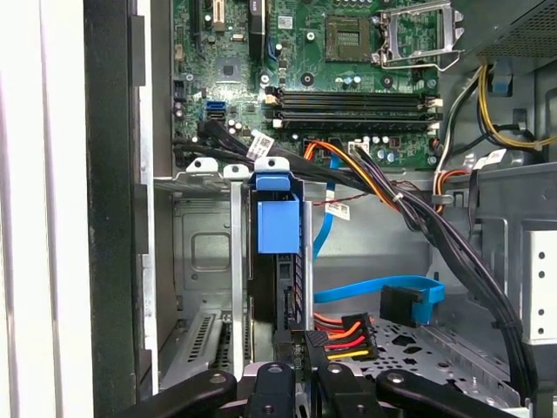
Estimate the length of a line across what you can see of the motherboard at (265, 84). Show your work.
True size ≈ 24.3 cm
Edges: (173, 84), (437, 84)
Apparent size = 437 − 173 = 264 px
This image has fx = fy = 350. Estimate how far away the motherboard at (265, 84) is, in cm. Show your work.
Distance from the camera = focal length × true size ÷ apparent size = 350 × 24.3 ÷ 264 = 32.2 cm
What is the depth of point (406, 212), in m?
0.263
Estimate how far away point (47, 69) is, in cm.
31.6
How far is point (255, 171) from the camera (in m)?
0.172
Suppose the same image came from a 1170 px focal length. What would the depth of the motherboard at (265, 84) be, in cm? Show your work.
Distance from the camera = focal length × true size ÷ apparent size = 1170 × 24.3 ÷ 264 = 107.7 cm
